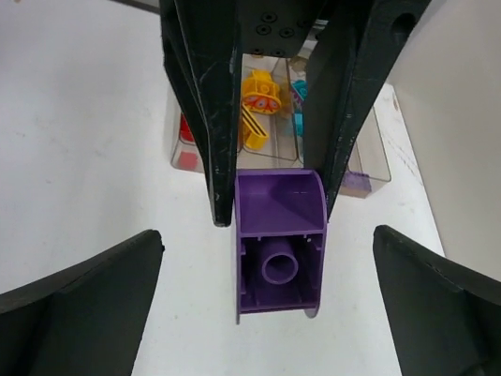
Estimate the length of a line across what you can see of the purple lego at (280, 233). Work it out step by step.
Physical size ≈ 5.8 cm
Opposite edges: (280, 170), (282, 309)
Apparent size = √((282 - 280)² + (309 - 170)²) = 139 px
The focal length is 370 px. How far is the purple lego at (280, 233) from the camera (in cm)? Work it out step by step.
Depth = focal length × physical size / apparent size = 370 × 5.8 / 139 = 15.4 cm
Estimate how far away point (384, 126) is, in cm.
70.7
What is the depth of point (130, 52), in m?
0.541
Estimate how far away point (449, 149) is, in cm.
63.1
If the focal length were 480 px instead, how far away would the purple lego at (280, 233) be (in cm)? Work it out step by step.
Depth = focal length × physical size / apparent size = 480 × 5.8 / 139 = 20.0 cm
